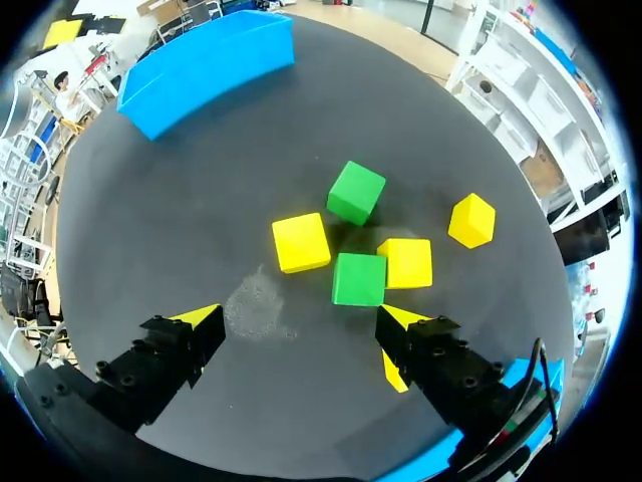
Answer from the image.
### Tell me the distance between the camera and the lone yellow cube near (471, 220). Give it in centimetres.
12.1 cm

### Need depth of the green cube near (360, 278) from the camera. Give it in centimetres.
11.5 cm

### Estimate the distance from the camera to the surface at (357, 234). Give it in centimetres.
15.1 cm

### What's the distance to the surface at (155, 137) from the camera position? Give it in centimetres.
19.3 cm

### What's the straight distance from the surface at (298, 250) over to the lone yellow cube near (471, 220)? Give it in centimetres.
12.7 cm

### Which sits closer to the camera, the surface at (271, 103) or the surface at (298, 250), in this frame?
the surface at (298, 250)

